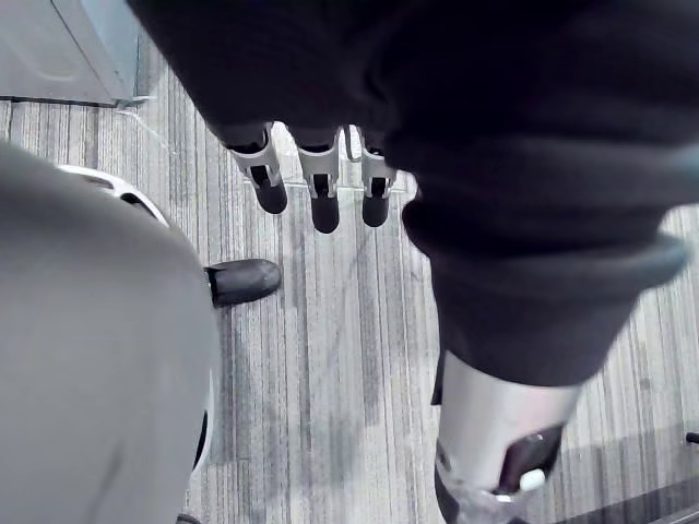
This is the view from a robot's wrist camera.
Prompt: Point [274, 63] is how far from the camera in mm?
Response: 63

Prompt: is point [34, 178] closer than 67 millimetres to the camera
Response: nope

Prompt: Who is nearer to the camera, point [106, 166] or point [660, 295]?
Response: point [106, 166]

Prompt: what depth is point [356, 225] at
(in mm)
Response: 641

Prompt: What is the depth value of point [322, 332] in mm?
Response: 612

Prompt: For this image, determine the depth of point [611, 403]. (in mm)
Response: 787

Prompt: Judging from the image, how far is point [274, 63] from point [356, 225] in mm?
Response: 580

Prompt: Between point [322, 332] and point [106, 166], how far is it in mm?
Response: 455

